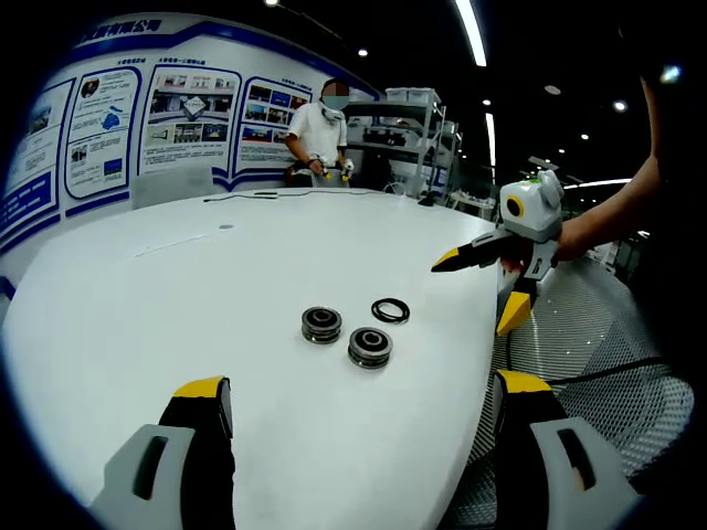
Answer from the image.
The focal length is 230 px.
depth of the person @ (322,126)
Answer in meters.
around 1.415 m
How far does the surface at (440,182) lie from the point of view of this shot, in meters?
around 3.564 m
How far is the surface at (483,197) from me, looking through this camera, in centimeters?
around 496.9 cm
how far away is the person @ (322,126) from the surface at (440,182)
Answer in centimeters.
around 273.4 cm
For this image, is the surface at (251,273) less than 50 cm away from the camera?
yes
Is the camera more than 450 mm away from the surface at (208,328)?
no
